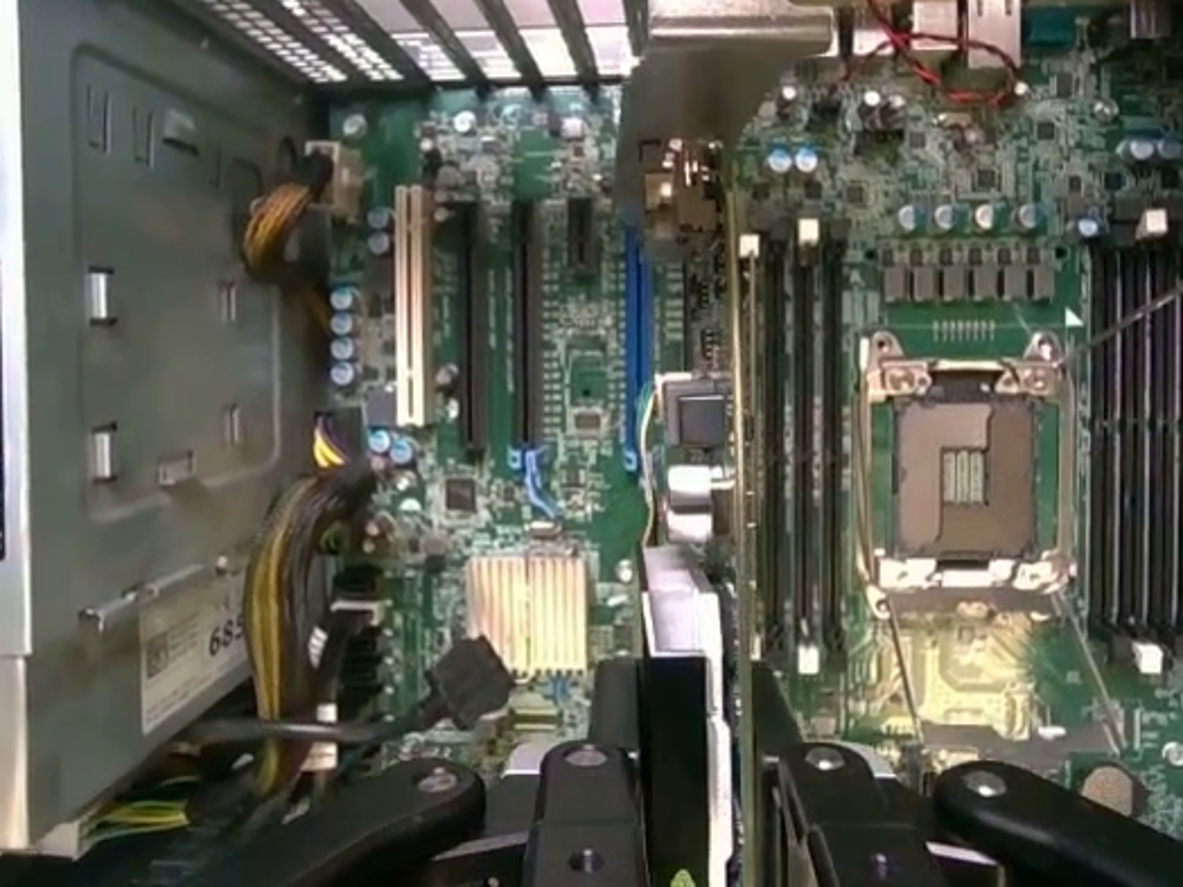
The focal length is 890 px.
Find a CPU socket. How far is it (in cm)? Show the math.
Position in the image: (965, 504)
Edge pixels: (965, 359), (965, 594)
Span in pixels = 594 - 359 = 235 px
Physical span ~ 8.3 cm
Depth = focal length * physical span / span in pixels = 890 * 8.3 / 235 = 31.4 cm
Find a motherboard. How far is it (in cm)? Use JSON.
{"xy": [969, 317], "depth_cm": 31.5}
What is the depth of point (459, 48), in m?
0.290
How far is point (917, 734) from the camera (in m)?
0.319
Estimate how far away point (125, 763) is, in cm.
22.4
